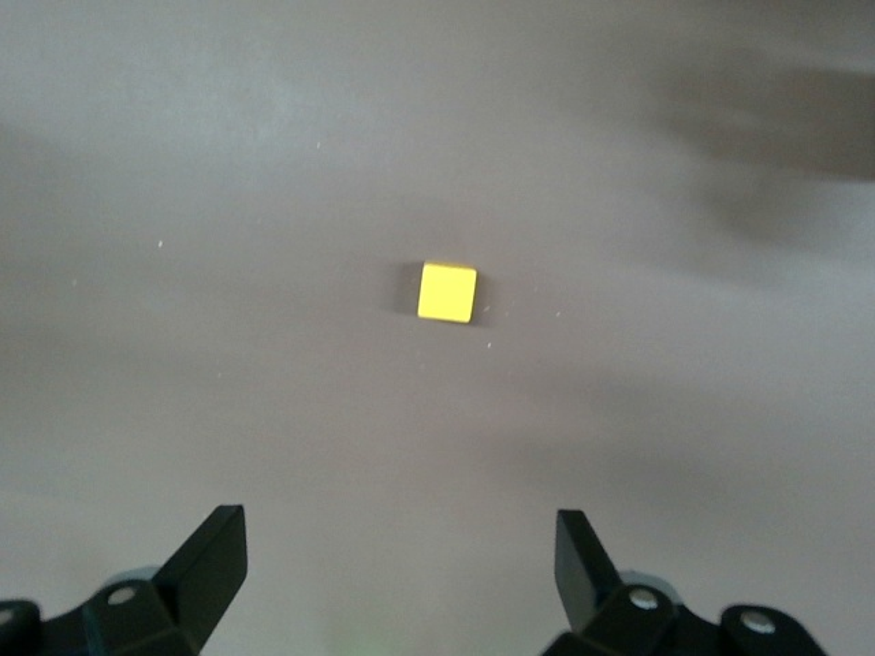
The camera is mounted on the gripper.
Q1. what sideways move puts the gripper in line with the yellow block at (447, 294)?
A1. 0.8 inches right, approximately.

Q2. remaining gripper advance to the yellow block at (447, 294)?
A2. Close to 13.7 inches.

